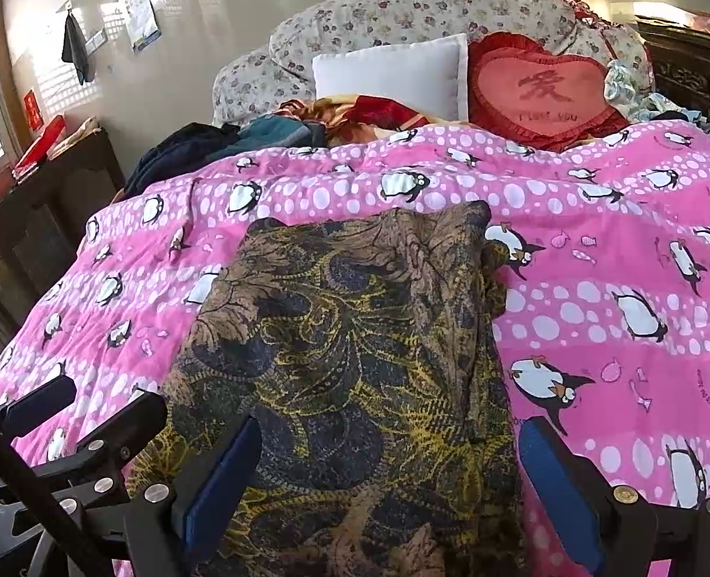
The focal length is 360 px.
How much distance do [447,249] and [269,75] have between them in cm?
101.6

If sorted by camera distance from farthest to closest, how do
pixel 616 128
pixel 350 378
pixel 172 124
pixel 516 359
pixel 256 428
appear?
pixel 172 124, pixel 616 128, pixel 516 359, pixel 350 378, pixel 256 428

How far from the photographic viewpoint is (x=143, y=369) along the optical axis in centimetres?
26.0

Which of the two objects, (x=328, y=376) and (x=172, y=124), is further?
(x=172, y=124)

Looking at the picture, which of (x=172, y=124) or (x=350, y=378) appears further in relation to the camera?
(x=172, y=124)

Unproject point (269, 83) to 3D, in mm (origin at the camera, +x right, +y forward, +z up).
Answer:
(-270, 938, 617)

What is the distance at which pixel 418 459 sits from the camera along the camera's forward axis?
0.478 ft

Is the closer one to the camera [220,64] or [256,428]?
[256,428]

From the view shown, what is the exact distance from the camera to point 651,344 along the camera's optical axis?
19.1 cm

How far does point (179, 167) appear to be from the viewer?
0.657 meters

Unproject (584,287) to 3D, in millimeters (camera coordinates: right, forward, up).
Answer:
(177, 238, 4)

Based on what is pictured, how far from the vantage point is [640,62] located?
23.96 inches

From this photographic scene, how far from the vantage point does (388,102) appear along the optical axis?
2.262 ft

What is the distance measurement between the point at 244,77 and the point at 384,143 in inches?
27.35

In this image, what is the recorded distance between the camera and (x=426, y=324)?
179mm

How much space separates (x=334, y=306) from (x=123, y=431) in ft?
0.466

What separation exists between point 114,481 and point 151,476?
100mm

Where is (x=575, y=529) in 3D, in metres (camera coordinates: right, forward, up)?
(0.052, 0.059, -0.057)

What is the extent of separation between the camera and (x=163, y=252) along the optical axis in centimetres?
40.1

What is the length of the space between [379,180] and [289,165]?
11.95 inches

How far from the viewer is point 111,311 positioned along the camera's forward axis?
0.358 m

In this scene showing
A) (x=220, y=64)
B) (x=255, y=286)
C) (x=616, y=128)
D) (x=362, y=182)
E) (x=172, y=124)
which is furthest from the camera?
(x=172, y=124)

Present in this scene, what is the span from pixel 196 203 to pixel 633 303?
491 millimetres
